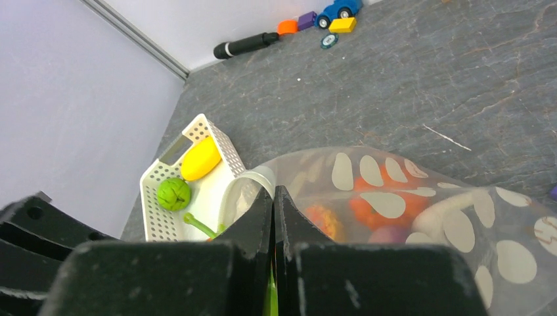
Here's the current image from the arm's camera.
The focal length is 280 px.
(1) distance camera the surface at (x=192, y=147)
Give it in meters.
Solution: 0.606 m.
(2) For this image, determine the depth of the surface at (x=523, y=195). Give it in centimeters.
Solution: 28.5 cm.
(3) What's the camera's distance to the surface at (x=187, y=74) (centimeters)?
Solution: 96.6 cm.
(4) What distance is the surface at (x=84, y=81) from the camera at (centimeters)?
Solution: 74.2 cm.
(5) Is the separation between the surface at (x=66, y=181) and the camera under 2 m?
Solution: Yep.
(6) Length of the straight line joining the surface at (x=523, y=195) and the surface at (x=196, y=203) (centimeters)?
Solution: 52.1 cm.
